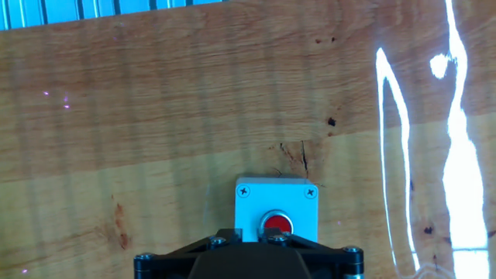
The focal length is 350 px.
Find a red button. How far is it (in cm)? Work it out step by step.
Pixel: (277, 221)
Edges: (266, 220), (290, 226)
Apparent size = √((290 - 266)² + (226 - 220)²) = 25 px
Physical size ≈ 2.1 cm
Depth = focal length · physical size / apparent size = 350 · 2.1 / 25 = 29.4 cm
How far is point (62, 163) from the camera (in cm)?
38.8
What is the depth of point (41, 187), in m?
0.389
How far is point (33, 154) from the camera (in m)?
0.387
